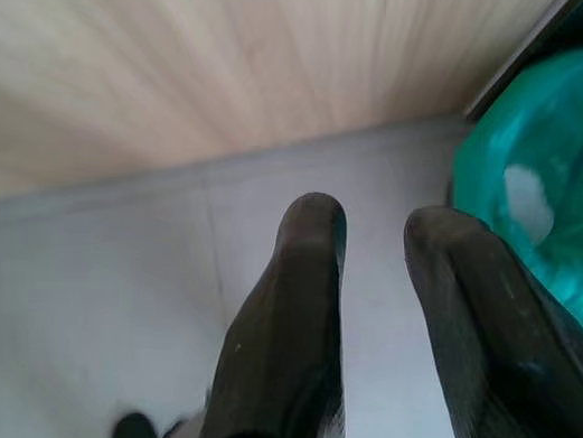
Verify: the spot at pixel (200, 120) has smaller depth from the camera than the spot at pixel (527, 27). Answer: nope
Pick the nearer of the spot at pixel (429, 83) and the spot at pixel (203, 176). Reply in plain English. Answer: The closer one is the spot at pixel (429, 83).
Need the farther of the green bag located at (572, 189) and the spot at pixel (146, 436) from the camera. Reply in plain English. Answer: I'd go with the spot at pixel (146, 436).
